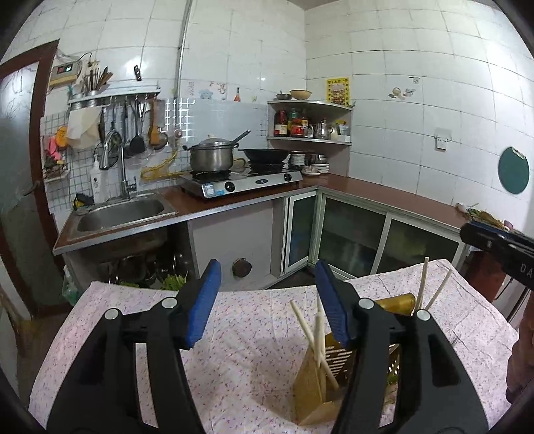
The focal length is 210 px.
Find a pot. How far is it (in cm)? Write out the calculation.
Pixel: (212, 154)
Opposite edges: (216, 137), (220, 171)
Apparent size = sqrt((220 - 216)^2 + (171 - 137)^2) = 34 px
Real size ≈ 18.3 cm
Depth = focal length * real size / apparent size = 210 * 18.3 / 34 = 113.0 cm
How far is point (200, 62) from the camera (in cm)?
113.1
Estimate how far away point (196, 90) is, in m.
1.200
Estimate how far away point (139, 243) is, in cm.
77.8
